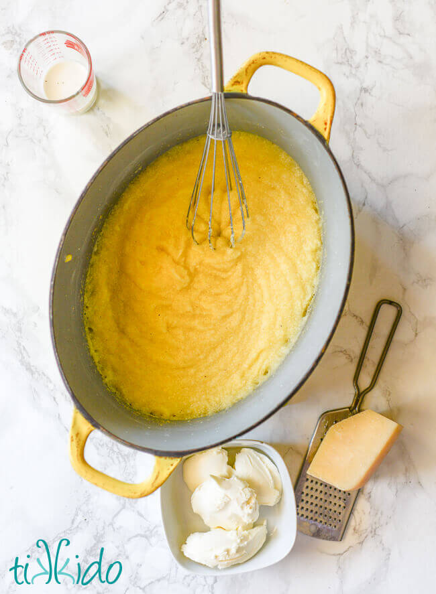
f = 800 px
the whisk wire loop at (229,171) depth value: 68.4 centimetres
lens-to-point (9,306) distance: 71.2 centimetres
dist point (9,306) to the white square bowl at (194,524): 25.3 centimetres
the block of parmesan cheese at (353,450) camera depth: 68.3 centimetres
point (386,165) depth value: 69.8 centimetres
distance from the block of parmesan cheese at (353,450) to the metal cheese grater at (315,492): 5.4 centimetres
